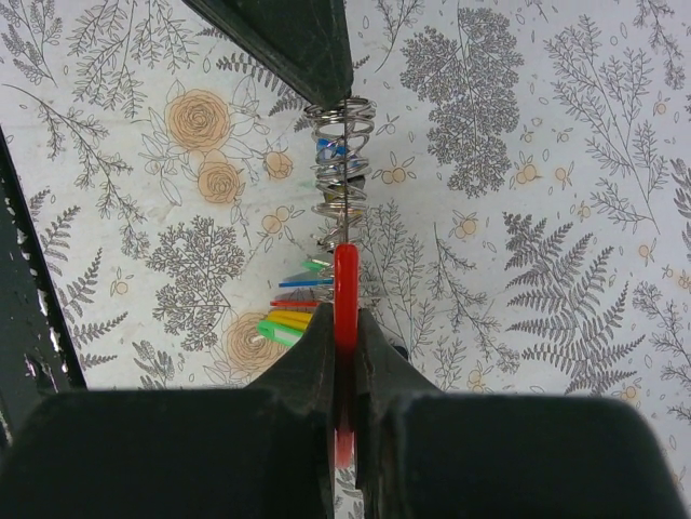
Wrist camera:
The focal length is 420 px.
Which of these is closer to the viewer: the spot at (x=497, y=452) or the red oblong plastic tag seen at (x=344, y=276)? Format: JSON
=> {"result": "spot at (x=497, y=452)"}
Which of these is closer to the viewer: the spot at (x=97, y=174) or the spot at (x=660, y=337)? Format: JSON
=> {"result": "spot at (x=97, y=174)"}
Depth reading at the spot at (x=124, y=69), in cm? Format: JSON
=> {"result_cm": 26.1}
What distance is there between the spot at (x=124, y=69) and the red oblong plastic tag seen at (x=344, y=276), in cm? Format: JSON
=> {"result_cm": 24.2}
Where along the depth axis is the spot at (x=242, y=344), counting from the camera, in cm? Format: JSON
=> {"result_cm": 27.5}
